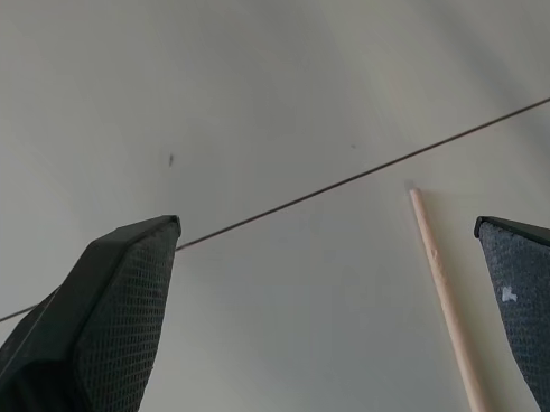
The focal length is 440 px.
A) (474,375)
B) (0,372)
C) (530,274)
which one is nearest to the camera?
(0,372)

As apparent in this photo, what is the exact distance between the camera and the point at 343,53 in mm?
193

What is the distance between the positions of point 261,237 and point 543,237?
0.112m

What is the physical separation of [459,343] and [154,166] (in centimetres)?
14.0

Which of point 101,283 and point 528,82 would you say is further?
point 528,82

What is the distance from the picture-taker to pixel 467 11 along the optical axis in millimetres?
199

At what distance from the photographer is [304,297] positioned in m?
0.173

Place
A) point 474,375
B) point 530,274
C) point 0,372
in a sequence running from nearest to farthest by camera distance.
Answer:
point 0,372, point 530,274, point 474,375

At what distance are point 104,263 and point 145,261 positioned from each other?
11 millimetres

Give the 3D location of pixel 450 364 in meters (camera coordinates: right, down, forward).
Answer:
(0.069, 0.062, 0.172)

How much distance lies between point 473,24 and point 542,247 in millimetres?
158

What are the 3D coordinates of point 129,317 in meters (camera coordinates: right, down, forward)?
(-0.024, 0.019, 0.075)

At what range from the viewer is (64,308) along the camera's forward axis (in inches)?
2.54

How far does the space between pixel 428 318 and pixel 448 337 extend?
1.1 cm

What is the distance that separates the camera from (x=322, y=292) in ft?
0.572

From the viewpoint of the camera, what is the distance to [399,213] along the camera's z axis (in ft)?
0.602

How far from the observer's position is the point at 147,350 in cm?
8.4

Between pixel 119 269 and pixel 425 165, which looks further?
pixel 425 165

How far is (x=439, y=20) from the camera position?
0.198 m

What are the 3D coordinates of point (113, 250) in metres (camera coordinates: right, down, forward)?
(-0.027, 0.008, 0.076)

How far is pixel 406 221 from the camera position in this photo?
18.3 centimetres

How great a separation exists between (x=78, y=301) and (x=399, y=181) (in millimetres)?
147
